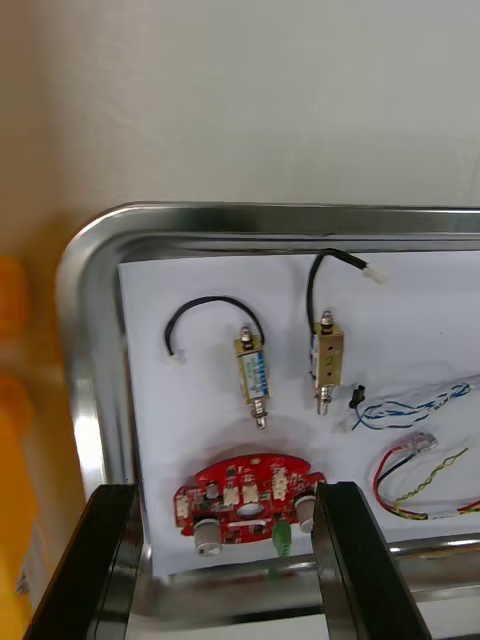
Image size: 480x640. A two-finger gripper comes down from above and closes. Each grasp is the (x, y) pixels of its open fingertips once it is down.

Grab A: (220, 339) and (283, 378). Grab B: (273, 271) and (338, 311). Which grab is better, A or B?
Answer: A

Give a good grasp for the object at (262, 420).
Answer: [[215, 373], [285, 349]]

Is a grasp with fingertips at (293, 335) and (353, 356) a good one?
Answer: Yes

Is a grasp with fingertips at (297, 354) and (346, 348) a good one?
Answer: Yes

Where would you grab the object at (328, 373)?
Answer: [[289, 370], [352, 362]]

